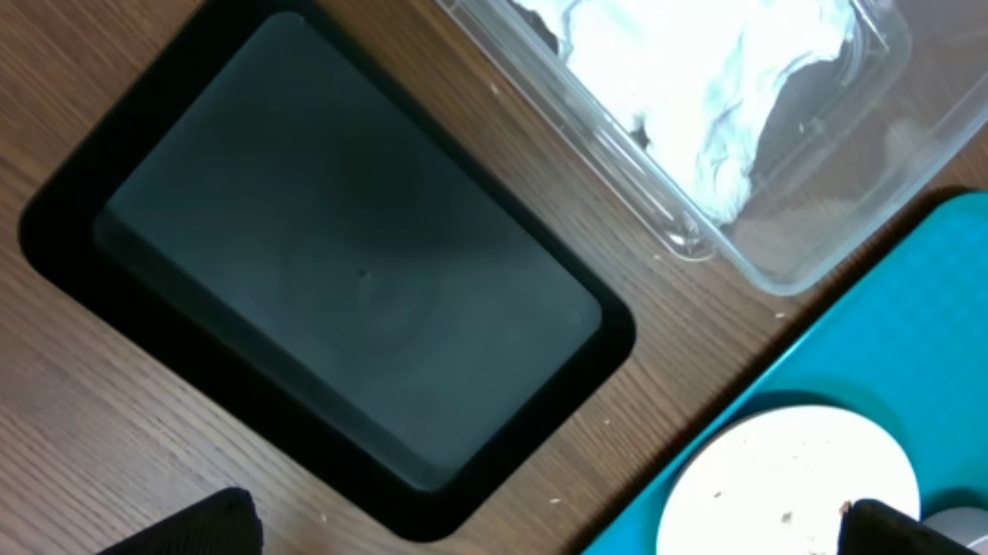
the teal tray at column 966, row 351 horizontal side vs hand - Right.
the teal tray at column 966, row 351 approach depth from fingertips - 29 centimeters.
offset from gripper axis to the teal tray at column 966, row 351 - Right 29 centimeters, down 14 centimeters.
